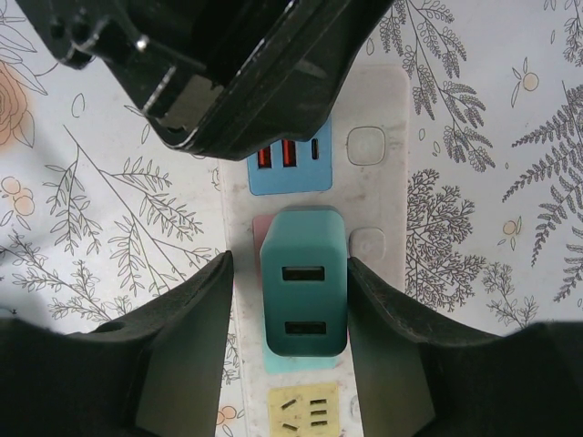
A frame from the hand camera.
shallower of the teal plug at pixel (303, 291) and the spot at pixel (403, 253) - The teal plug at pixel (303, 291).
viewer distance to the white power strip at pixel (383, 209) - 15.1 cm.
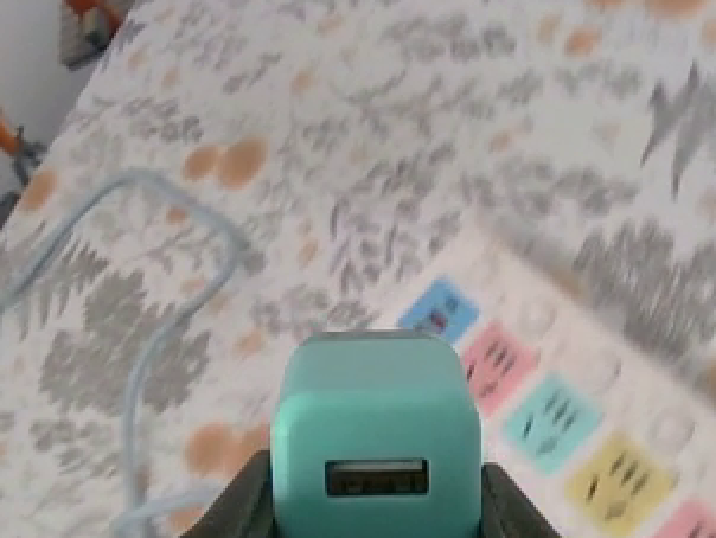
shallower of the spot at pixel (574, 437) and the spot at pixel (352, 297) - The spot at pixel (574, 437).
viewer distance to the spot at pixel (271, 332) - 55.1 cm.
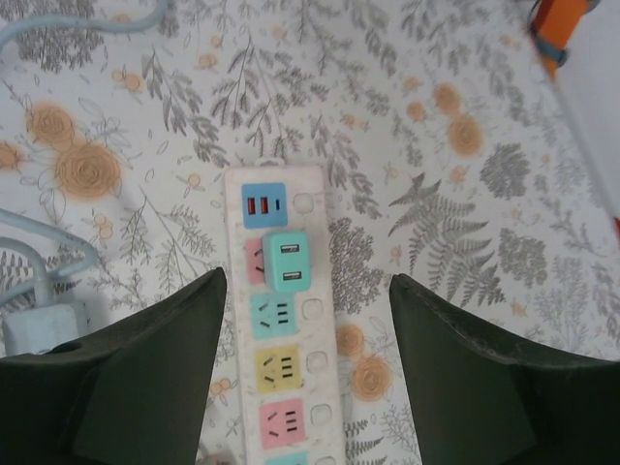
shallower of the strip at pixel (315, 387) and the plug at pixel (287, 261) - The plug.
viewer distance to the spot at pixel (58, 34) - 28.8 cm.
